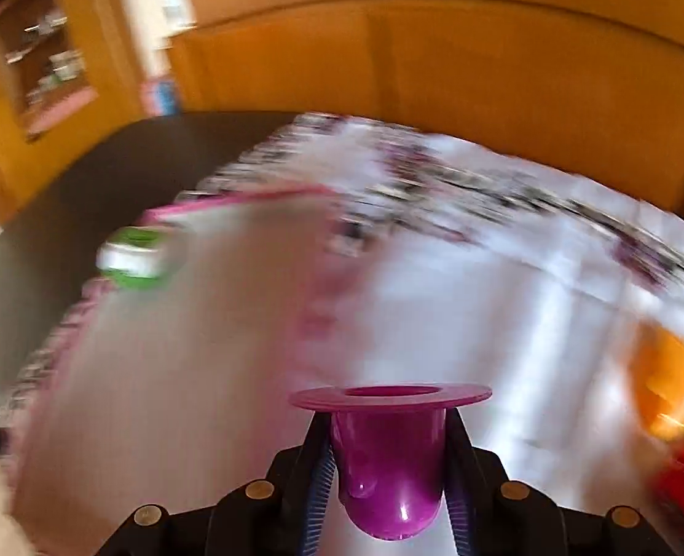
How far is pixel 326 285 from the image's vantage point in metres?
0.262

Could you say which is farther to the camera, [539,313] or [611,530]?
[539,313]

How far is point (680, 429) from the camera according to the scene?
0.143 meters

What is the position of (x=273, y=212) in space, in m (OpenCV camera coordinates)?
(-0.058, -0.055, 0.311)

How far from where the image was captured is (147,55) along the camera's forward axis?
147.4 cm

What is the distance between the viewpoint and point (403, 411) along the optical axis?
89mm

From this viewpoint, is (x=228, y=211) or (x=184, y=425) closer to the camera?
(x=184, y=425)

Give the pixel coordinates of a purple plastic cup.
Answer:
(391, 479)

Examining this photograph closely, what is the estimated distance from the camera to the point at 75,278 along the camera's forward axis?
0.359 metres

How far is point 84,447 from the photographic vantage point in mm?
202

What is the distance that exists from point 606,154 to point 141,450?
0.485m

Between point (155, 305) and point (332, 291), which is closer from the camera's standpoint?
point (332, 291)

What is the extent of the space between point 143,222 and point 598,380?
0.457 meters

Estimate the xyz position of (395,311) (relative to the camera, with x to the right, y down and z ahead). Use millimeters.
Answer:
(33, 21, 234)

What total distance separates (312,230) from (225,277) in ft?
0.253

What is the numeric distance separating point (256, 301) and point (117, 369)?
0.400ft

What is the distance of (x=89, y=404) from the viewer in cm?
22.6

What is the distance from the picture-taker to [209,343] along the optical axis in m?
0.242
